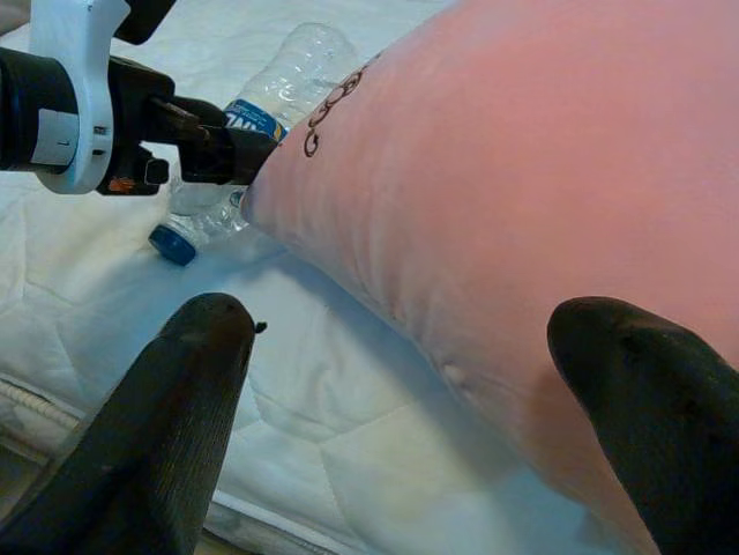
Let me know the depth of the point at x=449, y=110. Give it in mm. Leave out the unit. Answer: 159
Distance from the point at x=449, y=110 to the point at x=591, y=31 in mm? Leave out the unit. Answer: 51
Which lies at a shorter distance from the camera: the point at x=471, y=537 or the point at x=239, y=473? Answer: point at x=471, y=537
Compared with the point at x=591, y=31, is the point at x=40, y=428 closer to the camera? Write 1 for yes and 0 for no. Answer: 0
From this vantage point, how far off is the point at x=402, y=382 in mm? Leave out the unit. Answer: 245
From the camera, how far is the point at x=433, y=419 in mm? Leave out the unit. Answer: 235
